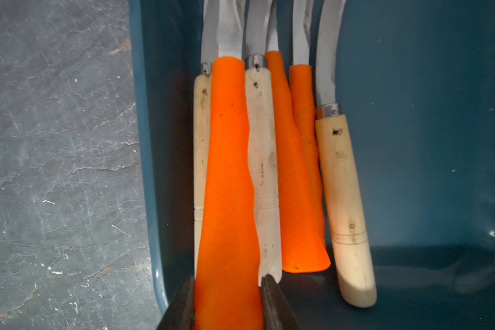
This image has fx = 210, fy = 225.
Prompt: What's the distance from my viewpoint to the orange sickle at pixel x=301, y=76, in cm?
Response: About 14.8 cm from the camera.

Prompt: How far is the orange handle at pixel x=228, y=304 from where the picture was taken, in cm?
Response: Roughly 7.6 cm from the viewpoint.

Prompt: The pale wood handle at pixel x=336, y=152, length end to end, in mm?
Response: Around 126 mm, longest side.

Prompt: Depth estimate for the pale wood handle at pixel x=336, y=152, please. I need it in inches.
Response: About 5.6 in.

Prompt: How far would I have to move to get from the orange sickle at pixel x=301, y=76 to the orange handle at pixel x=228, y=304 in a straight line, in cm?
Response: I'd say 14.1 cm.

